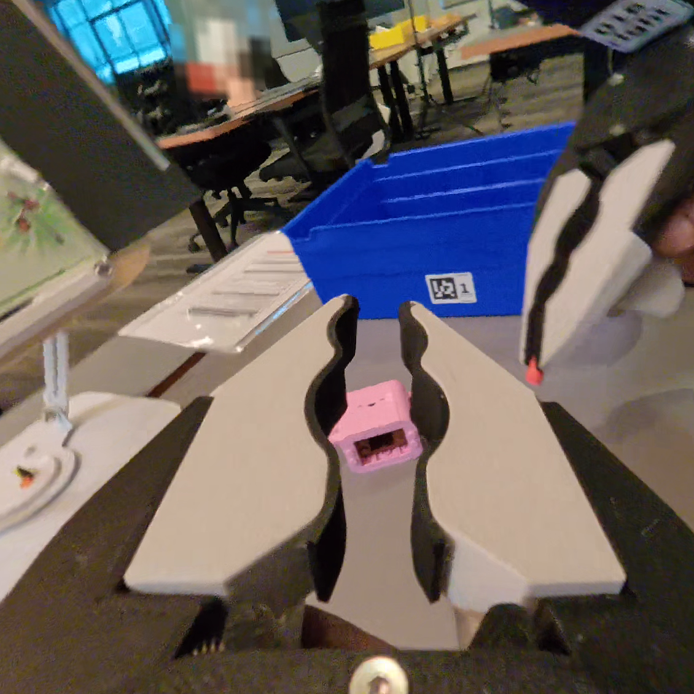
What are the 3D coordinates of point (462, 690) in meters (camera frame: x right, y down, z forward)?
(0.012, 0.035, 0.049)

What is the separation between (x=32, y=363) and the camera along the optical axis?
2.414m

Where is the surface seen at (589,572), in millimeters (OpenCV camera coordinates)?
(32, 30, 63)

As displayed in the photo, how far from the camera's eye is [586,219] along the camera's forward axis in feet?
0.731

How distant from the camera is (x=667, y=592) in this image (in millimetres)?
59

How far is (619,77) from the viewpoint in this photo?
234 mm

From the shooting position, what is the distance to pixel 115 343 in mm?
610

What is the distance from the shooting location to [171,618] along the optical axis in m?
0.062

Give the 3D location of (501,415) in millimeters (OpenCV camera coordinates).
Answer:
(29, 13, 89)

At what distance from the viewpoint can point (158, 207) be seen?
426mm

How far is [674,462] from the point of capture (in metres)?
0.255

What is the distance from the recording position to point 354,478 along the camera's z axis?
318 millimetres
